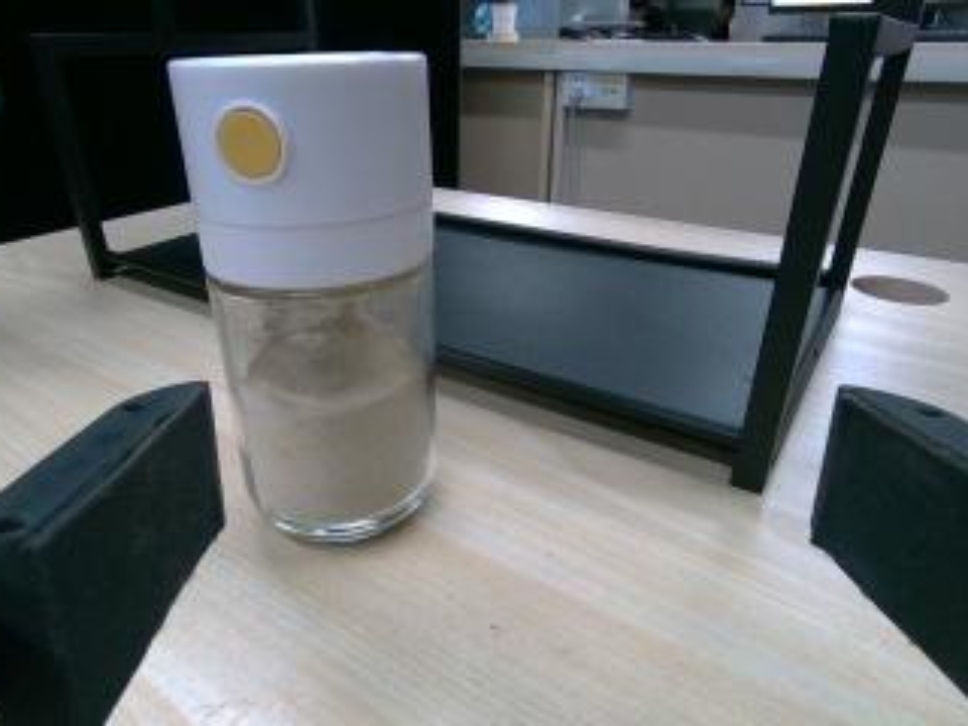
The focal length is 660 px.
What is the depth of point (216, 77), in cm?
13.8
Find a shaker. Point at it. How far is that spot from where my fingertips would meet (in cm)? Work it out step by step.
Where the fingertips would meet: pixel (504, 401), depth ≈ 11.2 cm
Shaker: pixel (304, 131), depth ≈ 14.0 cm
Ahead = object depth - fingertip depth = 14.0 - 11.2 = 2.8 cm
Right of the fingertips ≈ -4.1 cm
Down from the fingertips ≈ -5.6 cm
Straight-line distance = sqrt(ahead^2 + right^2 + down^2) = sqrt(2.8^2 + (-4.1)^2 + (-5.6)^2) = 7.5 cm
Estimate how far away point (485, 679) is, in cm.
15.6
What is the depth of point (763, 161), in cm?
134.7
